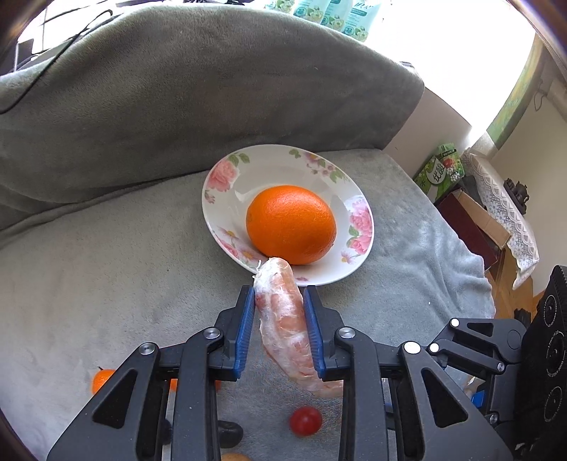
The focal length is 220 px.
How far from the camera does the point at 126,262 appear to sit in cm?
16.2

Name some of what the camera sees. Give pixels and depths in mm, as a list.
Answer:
- flowered plate (269, 170): 249 mm
- cherry tomato (306, 421): 110 mm
- grey blanket (106, 284): 145 mm
- peeled grapefruit segment (284, 319): 105 mm

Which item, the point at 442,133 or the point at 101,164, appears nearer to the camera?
the point at 101,164

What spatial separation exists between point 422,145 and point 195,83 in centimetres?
63.7

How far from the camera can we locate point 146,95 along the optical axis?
0.12 metres

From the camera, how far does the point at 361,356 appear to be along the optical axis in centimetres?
6.3

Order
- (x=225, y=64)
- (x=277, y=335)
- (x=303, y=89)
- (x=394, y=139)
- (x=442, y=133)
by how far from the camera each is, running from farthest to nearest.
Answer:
(x=442, y=133) > (x=394, y=139) > (x=303, y=89) > (x=225, y=64) > (x=277, y=335)

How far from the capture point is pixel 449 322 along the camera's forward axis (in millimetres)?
112

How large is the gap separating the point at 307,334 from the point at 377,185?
28.9cm

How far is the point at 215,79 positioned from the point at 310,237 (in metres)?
0.16

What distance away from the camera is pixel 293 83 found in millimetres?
202

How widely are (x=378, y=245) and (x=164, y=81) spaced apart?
0.28 meters

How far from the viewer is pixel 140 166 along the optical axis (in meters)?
0.19

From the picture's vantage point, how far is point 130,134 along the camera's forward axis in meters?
0.15

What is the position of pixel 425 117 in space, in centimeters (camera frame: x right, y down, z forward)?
(36.0, -29.0, 38.7)

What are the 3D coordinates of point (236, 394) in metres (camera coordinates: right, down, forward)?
(-0.032, 0.118, 0.129)

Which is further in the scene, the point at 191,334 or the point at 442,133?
the point at 442,133

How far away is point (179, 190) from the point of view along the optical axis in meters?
0.22
